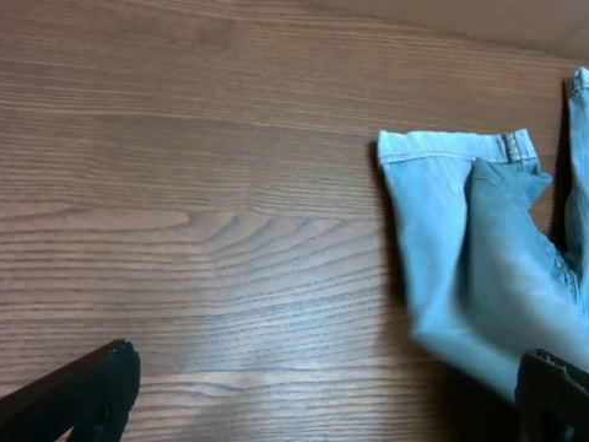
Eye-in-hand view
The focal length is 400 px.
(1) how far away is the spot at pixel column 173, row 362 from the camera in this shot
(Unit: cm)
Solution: The spot at pixel column 173, row 362 sits about 28.9 cm away.
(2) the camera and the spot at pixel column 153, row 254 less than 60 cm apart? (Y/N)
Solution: Y
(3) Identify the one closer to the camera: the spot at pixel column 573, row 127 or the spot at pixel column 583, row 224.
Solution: The spot at pixel column 583, row 224 is closest.
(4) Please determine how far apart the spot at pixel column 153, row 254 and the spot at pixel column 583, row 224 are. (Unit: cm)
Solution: Somewhere around 39.5 cm.
